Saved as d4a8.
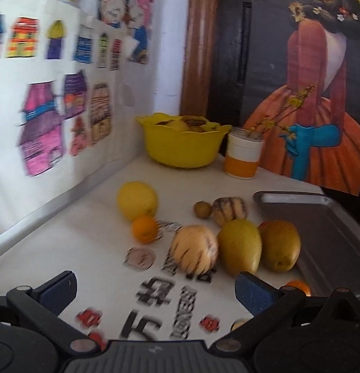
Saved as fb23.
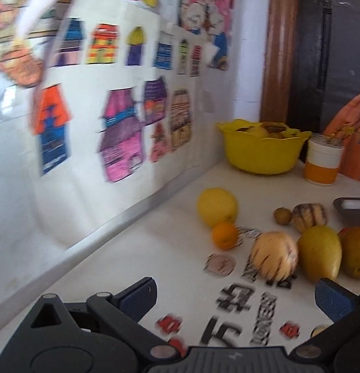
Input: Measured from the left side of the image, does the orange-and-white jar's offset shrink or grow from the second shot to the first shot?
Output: shrink
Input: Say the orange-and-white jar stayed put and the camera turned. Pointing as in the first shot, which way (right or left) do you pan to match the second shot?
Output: left
